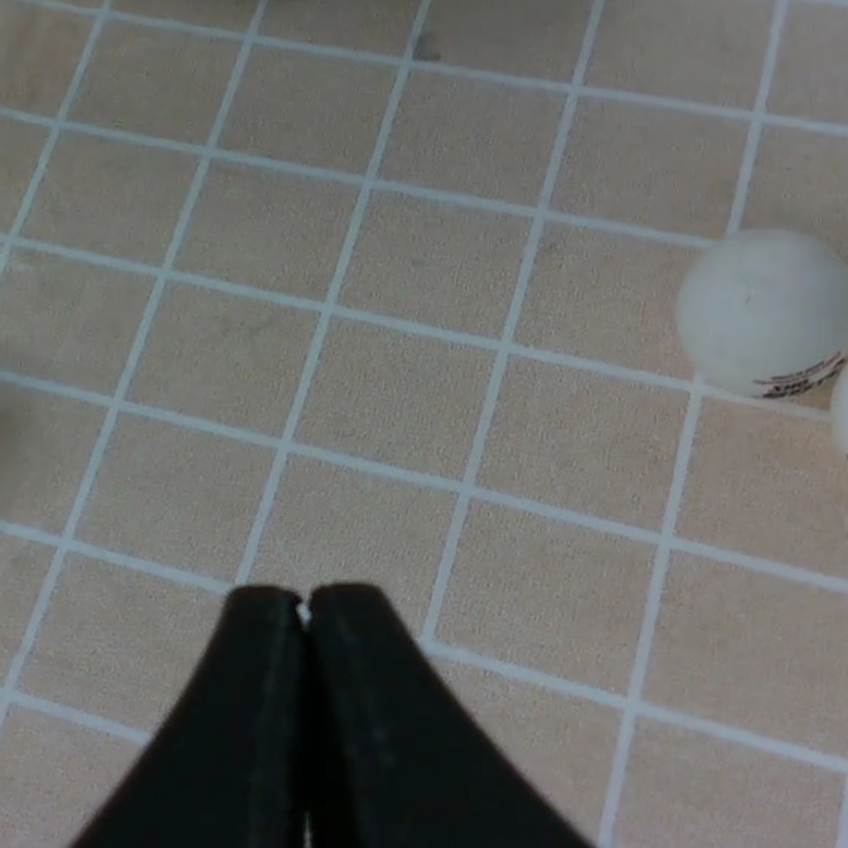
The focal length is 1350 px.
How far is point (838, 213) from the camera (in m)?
0.345
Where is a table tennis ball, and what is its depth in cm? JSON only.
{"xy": [772, 299], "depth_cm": 30.0}
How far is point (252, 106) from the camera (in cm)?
38.9
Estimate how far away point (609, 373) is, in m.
0.339
